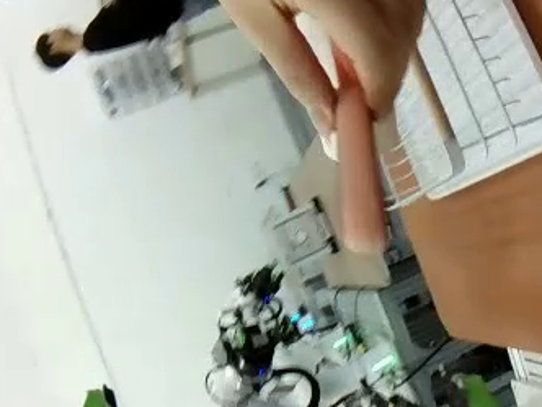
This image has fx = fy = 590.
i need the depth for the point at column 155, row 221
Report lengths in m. The point at column 155, row 221 sits about 5.49 m away.
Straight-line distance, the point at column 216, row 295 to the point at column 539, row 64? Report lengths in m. The distance is about 5.08 m.
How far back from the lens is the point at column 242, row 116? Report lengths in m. Approximately 5.94 m.
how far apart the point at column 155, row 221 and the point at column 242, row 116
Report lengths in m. Around 1.38 m, point to point.
